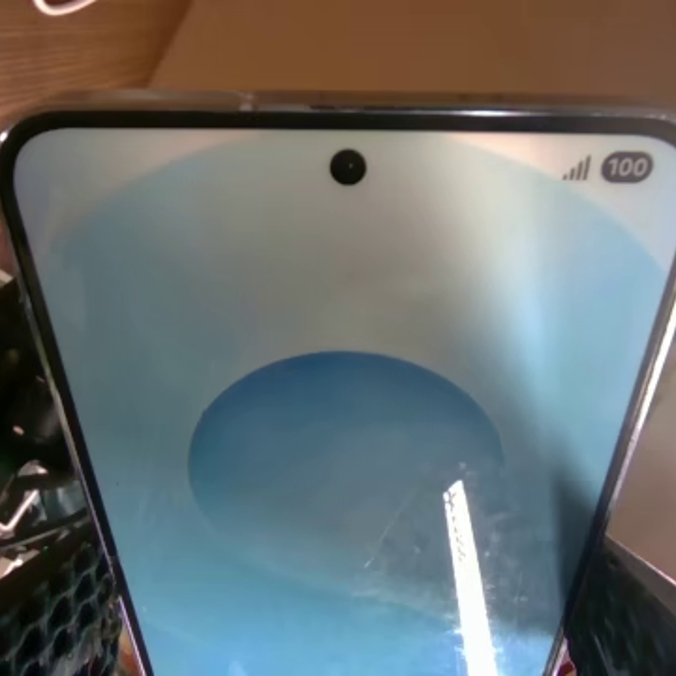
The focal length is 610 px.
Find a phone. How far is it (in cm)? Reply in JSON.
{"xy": [355, 288], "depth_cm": 6.7}
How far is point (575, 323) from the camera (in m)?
0.07
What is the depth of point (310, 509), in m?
0.08
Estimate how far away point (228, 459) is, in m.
0.08
